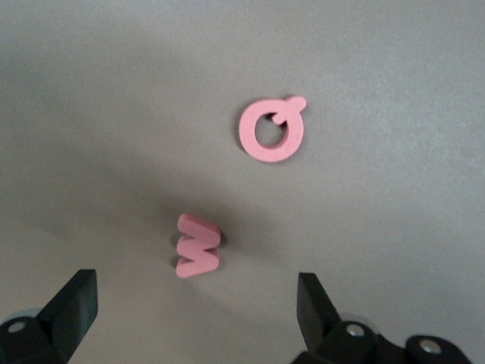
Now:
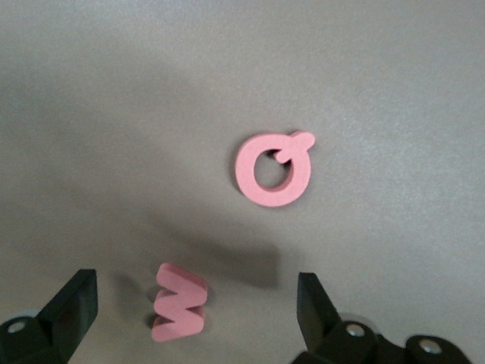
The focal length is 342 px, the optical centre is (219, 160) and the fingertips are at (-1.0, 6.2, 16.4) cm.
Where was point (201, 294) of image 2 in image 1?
[215, 238]
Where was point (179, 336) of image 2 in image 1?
[199, 272]
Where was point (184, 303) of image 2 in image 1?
[201, 246]
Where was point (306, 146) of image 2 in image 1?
[298, 109]
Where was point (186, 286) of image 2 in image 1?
[202, 232]
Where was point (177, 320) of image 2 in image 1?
[196, 259]
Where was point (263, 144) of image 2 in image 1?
[261, 109]
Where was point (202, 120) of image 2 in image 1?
[208, 91]
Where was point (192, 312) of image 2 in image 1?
[209, 253]
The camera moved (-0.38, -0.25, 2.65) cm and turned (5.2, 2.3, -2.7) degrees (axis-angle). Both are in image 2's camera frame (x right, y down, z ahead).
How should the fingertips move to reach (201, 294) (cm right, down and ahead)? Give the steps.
Match in image 1: (215, 238)
Lens distortion: small
With the camera's turn undone = (215, 238) rotated by (-5.2, -2.3, 2.7) degrees = (196, 271)
Shift in y = 271 - 294 = -23 px
Pixels from centre = 271 - 160 = 111 px
Depth = (focal length × move down - pixels from centre × move ahead) / shift = (342 × (-0.25) - 111 × 2.65) / (-23) = (-85.5 - 294.15) / (-23) = -379.65 / (-23) = 16.5 cm
Right of the camera = (x - centre x) × depth / focal length = (201 - 219) × 16.5 / 342 = -0.9 cm
Down from the camera = (y - centre y) × depth / focal length = (294 - 160) × 16.5 / 342 = 6.5 cm
Offset = (right, down, depth) - fingertips = (-0.9, 6.5, 16.5) - (-1.0, 6.2, 16.4) = (0.1, 0.3, 0.1) cm
Between the fingers? yes
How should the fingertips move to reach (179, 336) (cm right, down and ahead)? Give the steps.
Match in image 1: (199, 272)
Lens distortion: small
With the camera's turn undone = (199, 272) rotated by (-5.2, -2.3, 2.7) degrees = (178, 307)
Shift in y = 307 - 336 = -29 px
Pixels from centre = 307 - 160 = 147 px
Depth = (focal length × move down - pixels from centre × move ahead) / shift = (342 × (-0.25) - 147 × 2.65) / (-29) = (-85.5 - 389.55) / (-29) = -475.05 / (-29) = 16.4 cm
Right of the camera = (x - centre x) × depth / focal length = (179 - 219) × 16.4 / 342 = -1.9 cm
Down from the camera = (y - centre y) × depth / focal length = (336 - 160) × 16.4 / 342 = 8.4 cm
Offset = (right, down, depth) - fingertips = (-1.9, 8.4, 16.4) - (-1.0, 6.2, 16.4) = (-0.9, 2.2, 0.0) cm
Between the fingers? no
